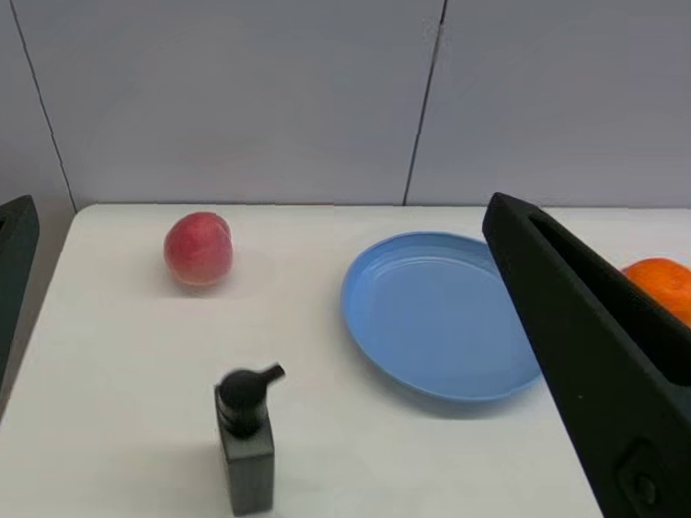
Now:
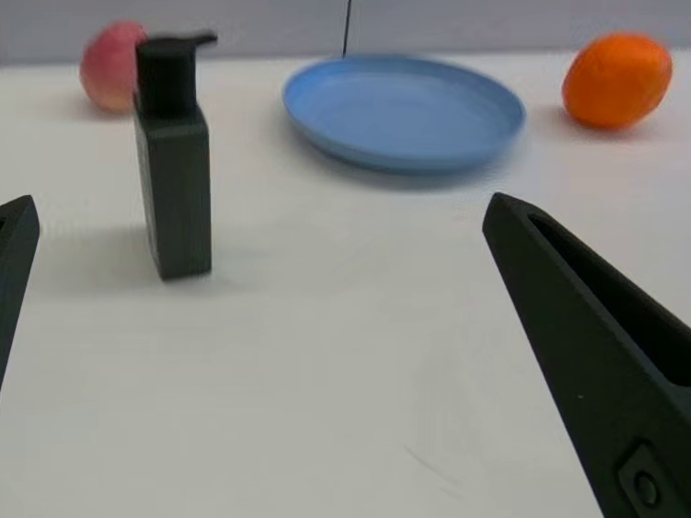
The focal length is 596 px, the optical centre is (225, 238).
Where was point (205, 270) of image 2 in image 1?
[268, 508]
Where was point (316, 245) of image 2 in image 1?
[359, 484]
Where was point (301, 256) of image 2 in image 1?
[345, 496]
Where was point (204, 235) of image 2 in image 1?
[267, 496]
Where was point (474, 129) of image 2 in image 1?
[514, 338]
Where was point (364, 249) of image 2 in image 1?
[399, 493]
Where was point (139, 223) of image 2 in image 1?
[212, 444]
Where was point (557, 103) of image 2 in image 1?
hidden
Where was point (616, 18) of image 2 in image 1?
[679, 186]
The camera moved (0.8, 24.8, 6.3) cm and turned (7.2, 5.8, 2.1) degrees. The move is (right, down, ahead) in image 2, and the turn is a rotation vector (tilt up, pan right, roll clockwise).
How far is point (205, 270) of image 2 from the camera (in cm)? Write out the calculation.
Match in image 1: (268, 508)
Lens distortion: small
With the camera's turn undone = (268, 508) rotated by (-7.2, -5.8, -2.1) degrees = (220, 602)
Disparity in y = 602 - 270 = 332 px
Pixels from centre = 602 - 238 = 364 px
Depth = (focal length × move down - pixels from centre × move ahead) / disparity = (596 × 24.8 - 364 × 6.3) / 332 = (14780.8 - 2293.2) / 332 = 12487.6 / 332 = 37.6 cm
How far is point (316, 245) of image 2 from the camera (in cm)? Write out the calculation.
Match in image 1: (359, 484)
Lens distortion: small
With the camera's turn undone = (359, 484) rotated by (-7.2, -5.8, -2.1) degrees = (314, 567)
Disparity in y = 567 - 245 = 322 px
Pixels from centre = 567 - 238 = 329 px
Depth = (focal length × move down - pixels from centre × move ahead) / disparity = (596 × 24.8 - 329 × 6.3) / 322 = (14780.8 - 2072.7) / 322 = 12708.1 / 322 = 39.5 cm
